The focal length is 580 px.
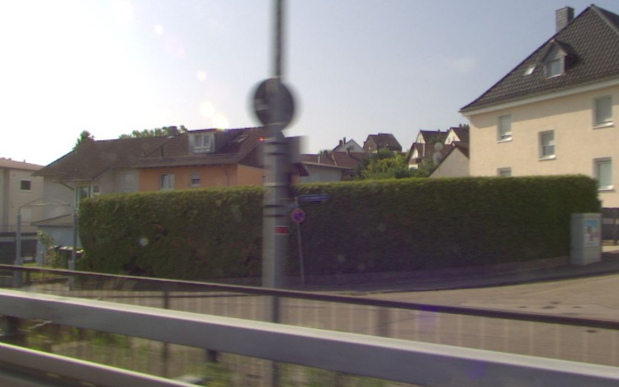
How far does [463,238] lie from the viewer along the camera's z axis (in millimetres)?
18407

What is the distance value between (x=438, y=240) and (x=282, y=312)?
6.73 meters

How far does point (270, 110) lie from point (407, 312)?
896 centimetres

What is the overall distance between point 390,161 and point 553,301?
66450 mm

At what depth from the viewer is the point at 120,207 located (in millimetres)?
21809

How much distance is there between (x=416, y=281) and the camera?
60.0ft

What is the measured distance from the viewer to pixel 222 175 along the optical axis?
38.9 meters

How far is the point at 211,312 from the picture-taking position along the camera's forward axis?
1446 centimetres

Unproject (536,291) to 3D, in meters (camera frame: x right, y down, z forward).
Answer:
(5.75, 2.40, 14.54)

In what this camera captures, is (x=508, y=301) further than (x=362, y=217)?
No

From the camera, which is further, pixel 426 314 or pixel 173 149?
pixel 173 149

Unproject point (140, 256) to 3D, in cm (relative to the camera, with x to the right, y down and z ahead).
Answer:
(-609, 219, 2107)

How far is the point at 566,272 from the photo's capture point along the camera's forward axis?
1829 centimetres

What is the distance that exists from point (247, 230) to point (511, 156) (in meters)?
16.8

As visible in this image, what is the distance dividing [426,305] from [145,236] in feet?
37.8

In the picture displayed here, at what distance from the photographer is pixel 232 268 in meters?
19.7

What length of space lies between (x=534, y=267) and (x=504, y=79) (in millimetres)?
15894

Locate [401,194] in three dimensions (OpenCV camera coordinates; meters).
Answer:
(2.98, 0.03, 18.61)

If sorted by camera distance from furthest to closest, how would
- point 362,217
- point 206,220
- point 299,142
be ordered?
point 206,220, point 362,217, point 299,142

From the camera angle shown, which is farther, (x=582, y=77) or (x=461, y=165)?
(x=461, y=165)

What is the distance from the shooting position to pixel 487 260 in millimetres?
18512

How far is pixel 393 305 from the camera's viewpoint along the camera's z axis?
45.8 ft

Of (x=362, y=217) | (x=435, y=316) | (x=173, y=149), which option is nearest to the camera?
(x=435, y=316)
